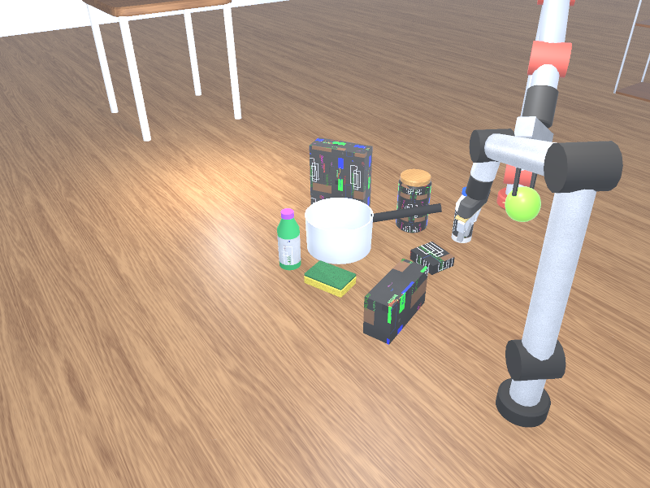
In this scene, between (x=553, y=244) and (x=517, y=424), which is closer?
(x=553, y=244)

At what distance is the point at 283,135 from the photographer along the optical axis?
6.671ft

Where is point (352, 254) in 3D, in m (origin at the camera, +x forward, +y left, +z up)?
(1.317, -0.066, -0.025)

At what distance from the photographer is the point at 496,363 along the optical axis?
3.421ft

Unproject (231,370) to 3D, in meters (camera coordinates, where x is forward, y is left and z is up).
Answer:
(1.036, 0.180, -0.242)

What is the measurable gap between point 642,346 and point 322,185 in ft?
2.67

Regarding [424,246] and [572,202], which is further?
[424,246]

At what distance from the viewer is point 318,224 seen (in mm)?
1431

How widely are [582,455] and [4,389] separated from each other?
3.352ft

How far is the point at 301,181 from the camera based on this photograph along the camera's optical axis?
1707 millimetres

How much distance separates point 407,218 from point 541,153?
639 millimetres

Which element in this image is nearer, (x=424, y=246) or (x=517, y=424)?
(x=517, y=424)

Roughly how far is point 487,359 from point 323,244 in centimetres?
46.6

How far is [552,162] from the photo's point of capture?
719 mm

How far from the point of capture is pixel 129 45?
1814mm

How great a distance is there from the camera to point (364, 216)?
4.598ft

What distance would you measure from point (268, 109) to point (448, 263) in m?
1.27

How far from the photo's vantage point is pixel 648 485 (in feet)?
2.72

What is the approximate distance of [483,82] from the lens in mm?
2565

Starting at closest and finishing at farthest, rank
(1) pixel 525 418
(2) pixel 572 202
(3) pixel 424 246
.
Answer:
(2) pixel 572 202 → (1) pixel 525 418 → (3) pixel 424 246

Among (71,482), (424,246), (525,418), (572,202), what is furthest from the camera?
(424,246)

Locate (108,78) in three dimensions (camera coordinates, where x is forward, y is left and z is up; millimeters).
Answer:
(2183, 876, 669)

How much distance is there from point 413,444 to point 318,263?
50.7cm
